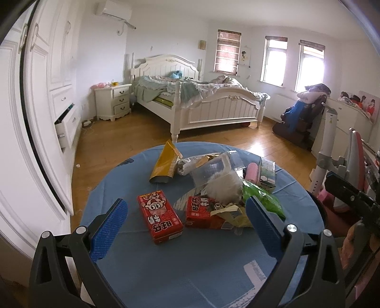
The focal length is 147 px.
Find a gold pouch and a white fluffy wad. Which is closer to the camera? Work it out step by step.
Gold pouch: at (165, 165), depth ≈ 30.7 cm
White fluffy wad: at (223, 186), depth ≈ 22.8 cm
Comparison: 22.8 < 30.7
Closer to the camera: white fluffy wad
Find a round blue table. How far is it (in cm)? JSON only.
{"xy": [190, 266], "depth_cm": 16.6}
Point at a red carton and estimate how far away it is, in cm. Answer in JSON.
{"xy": [159, 217], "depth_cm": 19.8}
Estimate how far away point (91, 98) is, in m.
2.019
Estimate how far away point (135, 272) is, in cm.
14.5
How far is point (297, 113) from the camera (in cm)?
191.7
